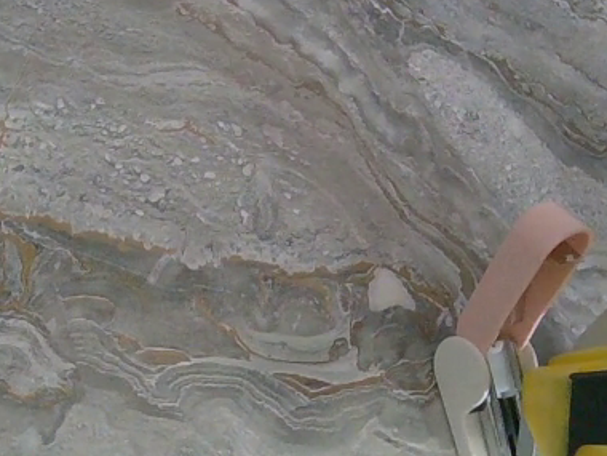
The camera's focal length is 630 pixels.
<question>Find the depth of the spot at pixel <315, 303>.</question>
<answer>23.0 centimeters</answer>
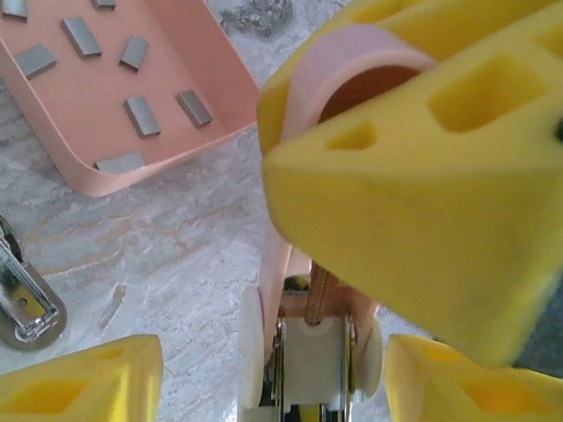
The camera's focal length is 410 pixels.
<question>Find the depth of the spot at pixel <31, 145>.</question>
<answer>21.2 centimeters</answer>
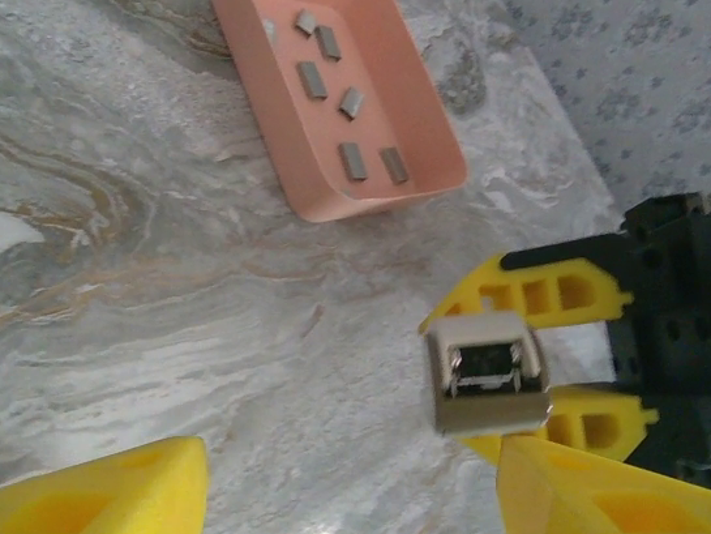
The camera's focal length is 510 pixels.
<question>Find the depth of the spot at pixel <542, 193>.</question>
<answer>49.9 centimeters</answer>
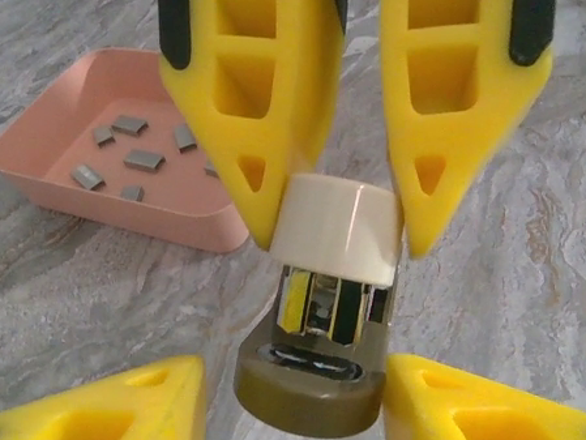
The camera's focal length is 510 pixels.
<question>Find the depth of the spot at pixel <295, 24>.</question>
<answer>8.2 centimeters</answer>
